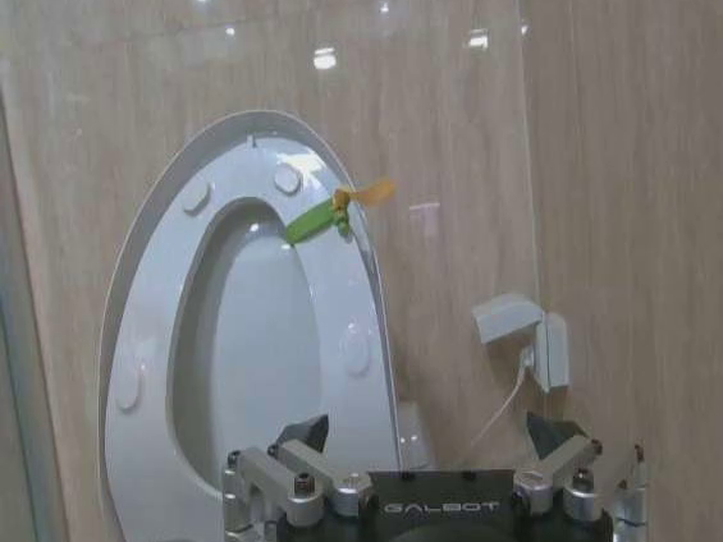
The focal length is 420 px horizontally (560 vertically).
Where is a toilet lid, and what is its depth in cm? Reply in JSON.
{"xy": [239, 332], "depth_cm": 59.6}
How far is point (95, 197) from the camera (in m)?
0.866
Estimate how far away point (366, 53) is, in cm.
84.7
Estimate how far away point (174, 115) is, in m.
0.852
